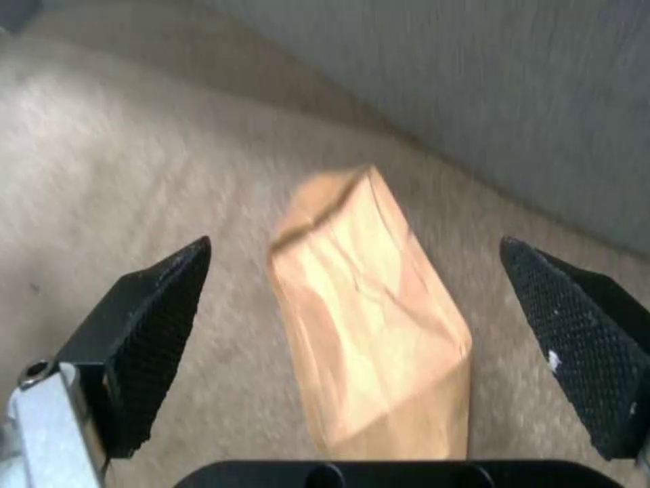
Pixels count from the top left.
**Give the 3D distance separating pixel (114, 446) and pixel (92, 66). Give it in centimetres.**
~58.6 cm

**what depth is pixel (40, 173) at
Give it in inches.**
~17.1 in

